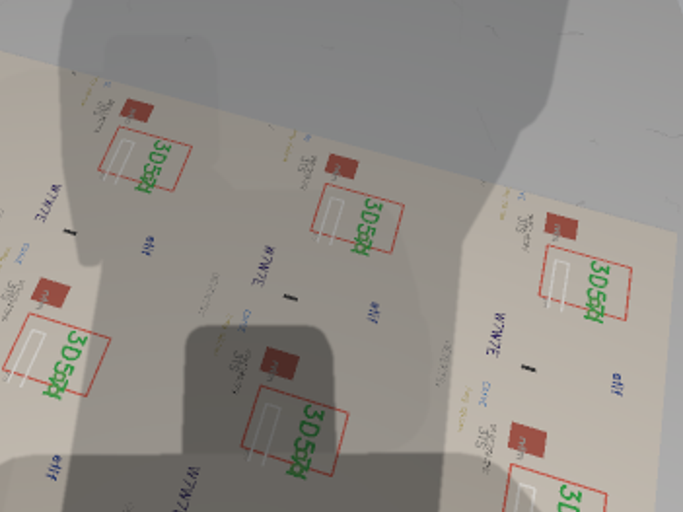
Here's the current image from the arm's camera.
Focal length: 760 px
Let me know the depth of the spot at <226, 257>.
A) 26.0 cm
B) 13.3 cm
A
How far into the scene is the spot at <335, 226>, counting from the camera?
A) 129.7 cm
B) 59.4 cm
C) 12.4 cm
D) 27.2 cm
D
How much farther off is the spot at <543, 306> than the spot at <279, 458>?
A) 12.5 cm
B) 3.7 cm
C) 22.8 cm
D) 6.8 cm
B
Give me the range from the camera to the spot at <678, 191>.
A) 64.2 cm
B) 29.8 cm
B
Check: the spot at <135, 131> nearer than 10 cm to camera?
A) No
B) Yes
A
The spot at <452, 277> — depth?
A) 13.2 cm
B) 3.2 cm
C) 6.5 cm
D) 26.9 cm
D
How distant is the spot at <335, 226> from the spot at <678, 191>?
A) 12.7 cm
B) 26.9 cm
A
